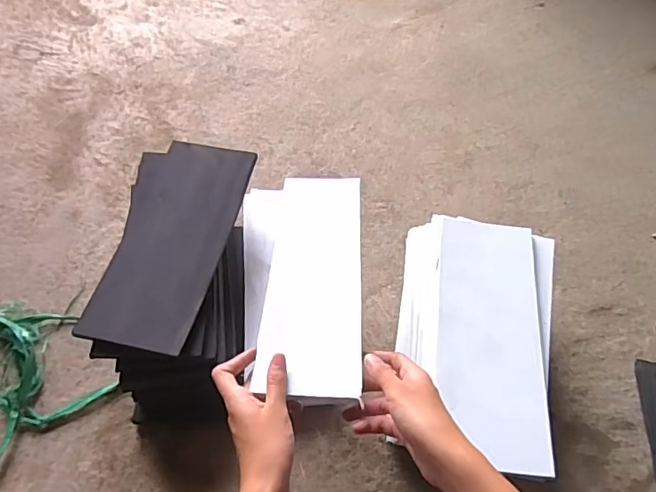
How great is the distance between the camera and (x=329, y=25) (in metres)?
1.065

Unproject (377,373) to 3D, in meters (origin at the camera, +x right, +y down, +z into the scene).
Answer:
(0.042, 0.110, 0.425)

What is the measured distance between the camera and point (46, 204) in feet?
2.549

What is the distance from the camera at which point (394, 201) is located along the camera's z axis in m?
0.809

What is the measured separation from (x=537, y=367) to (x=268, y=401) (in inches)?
11.72

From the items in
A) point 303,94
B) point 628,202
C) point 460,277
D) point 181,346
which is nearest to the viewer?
point 181,346

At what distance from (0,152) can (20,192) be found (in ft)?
0.333

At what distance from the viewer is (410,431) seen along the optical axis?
1.238 feet

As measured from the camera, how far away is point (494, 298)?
57.4 cm

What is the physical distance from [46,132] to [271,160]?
1.297ft

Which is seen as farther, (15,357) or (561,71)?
(561,71)

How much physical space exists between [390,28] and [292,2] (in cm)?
22.5

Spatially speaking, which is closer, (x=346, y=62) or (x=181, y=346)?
(x=181, y=346)

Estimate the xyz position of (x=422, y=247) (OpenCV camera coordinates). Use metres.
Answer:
(0.124, 0.002, 0.645)

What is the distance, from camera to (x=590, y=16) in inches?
44.41

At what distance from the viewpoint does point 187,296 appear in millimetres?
552

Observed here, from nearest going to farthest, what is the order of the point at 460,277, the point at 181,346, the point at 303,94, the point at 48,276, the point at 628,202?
the point at 181,346 < the point at 460,277 < the point at 48,276 < the point at 628,202 < the point at 303,94

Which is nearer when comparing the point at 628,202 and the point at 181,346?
the point at 181,346

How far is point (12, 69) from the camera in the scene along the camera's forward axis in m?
0.935

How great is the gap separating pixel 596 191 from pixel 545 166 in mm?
92

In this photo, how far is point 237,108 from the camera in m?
0.910

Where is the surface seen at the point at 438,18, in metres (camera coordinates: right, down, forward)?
(0.245, -0.503, 1.094)

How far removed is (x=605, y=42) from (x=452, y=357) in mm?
906
